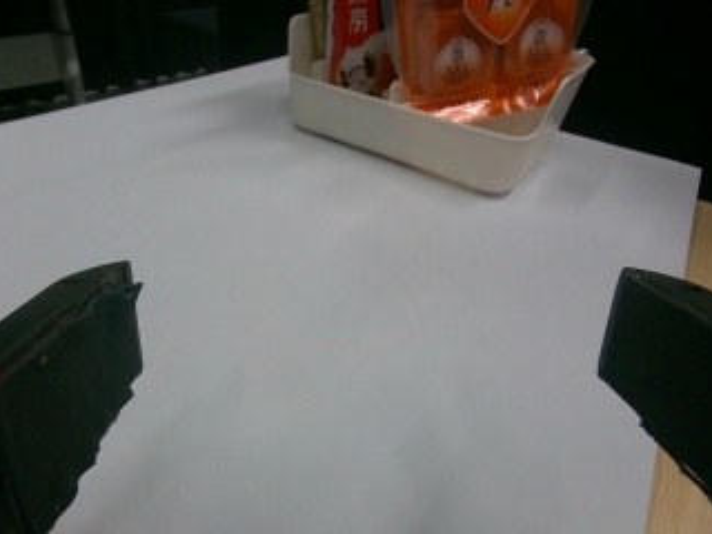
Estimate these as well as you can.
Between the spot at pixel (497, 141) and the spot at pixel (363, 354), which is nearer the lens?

The spot at pixel (363, 354)

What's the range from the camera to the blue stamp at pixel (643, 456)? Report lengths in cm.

No blue stamp in view

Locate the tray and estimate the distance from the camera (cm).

(410, 116), 37.6 centimeters

